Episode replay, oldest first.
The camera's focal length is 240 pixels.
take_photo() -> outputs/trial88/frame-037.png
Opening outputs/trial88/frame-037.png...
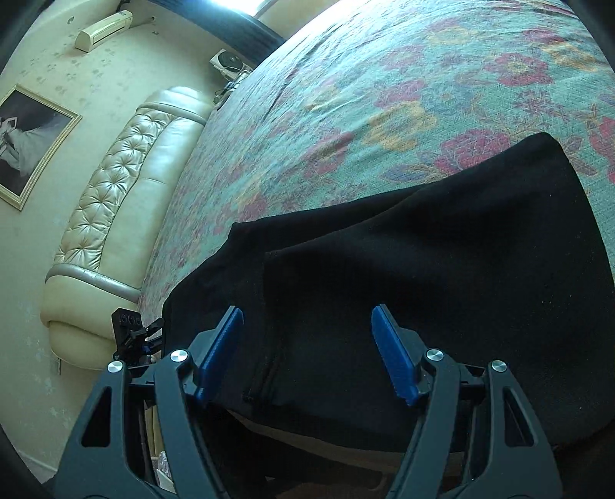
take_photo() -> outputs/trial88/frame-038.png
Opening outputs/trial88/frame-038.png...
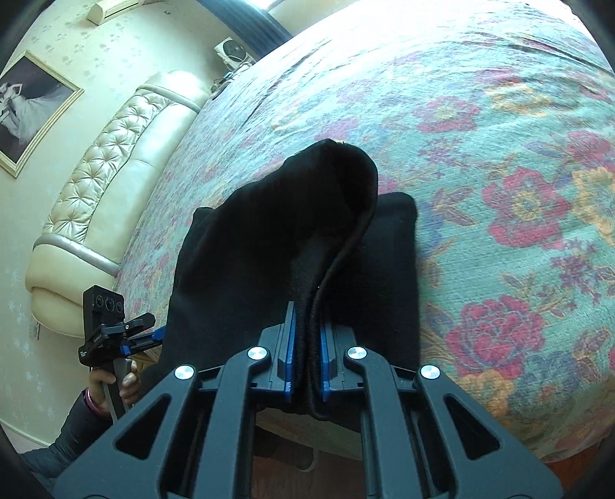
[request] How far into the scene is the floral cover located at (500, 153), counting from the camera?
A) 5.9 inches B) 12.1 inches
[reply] A) 5.9 inches
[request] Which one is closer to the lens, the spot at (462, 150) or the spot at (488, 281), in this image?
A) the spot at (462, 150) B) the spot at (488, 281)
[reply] B) the spot at (488, 281)
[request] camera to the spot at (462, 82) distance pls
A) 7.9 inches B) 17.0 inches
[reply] A) 7.9 inches
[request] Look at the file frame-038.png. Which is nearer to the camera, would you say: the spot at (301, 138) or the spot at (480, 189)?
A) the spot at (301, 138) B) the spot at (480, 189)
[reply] B) the spot at (480, 189)
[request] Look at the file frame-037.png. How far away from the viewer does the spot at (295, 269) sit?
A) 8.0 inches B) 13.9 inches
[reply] A) 8.0 inches
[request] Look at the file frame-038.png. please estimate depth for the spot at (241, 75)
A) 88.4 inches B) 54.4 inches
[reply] B) 54.4 inches
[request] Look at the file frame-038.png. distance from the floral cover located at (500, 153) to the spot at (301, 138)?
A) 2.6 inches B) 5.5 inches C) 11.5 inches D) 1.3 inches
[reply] C) 11.5 inches
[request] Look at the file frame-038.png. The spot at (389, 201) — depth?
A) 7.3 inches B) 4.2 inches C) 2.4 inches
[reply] A) 7.3 inches
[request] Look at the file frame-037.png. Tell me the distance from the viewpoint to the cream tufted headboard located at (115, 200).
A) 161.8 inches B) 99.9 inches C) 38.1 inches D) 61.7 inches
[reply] C) 38.1 inches
